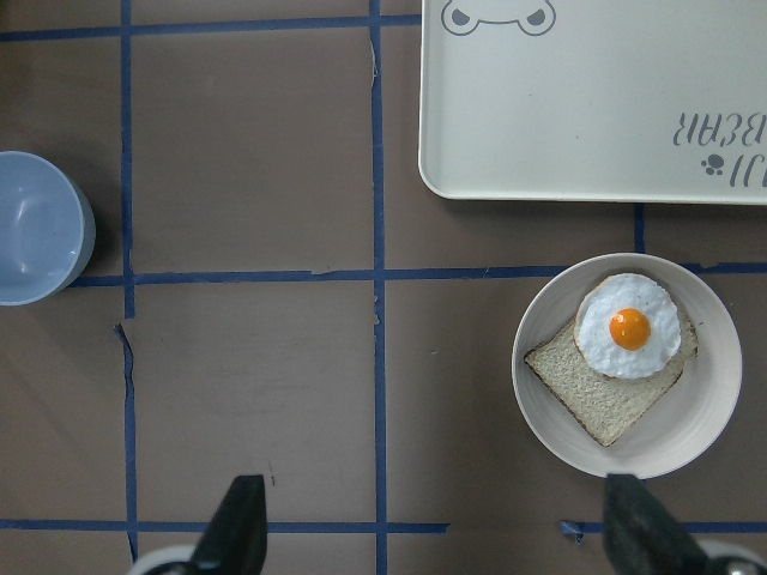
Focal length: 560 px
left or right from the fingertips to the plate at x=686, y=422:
right
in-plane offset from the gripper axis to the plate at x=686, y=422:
right by 10 inches / down by 4 inches
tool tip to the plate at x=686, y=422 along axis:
13 inches
